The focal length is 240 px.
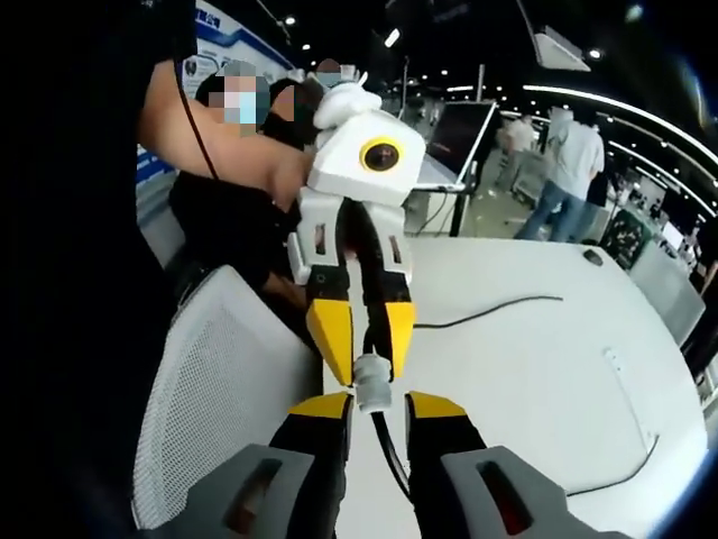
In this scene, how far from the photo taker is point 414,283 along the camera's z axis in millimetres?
470

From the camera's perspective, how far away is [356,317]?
1.315 feet

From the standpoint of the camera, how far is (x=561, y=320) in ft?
1.28

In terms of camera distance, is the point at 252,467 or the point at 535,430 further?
the point at 535,430

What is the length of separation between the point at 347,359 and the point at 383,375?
22 millimetres

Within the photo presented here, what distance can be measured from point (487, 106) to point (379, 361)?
0.60 m

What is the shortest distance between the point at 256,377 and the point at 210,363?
73mm

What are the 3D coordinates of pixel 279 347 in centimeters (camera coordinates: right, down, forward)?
(-13.5, 10.3, 33.1)

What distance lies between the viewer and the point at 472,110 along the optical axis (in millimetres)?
460

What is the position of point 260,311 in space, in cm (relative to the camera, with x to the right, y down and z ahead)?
(-15.3, 4.6, 31.0)

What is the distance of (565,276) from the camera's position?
1.693ft

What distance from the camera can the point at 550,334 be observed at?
14.37 inches

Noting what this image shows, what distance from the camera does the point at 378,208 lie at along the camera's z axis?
0.585 ft

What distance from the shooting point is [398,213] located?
0.609ft

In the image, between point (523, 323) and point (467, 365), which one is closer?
point (467, 365)

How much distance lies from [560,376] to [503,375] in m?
0.13

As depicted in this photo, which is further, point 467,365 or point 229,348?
point 467,365
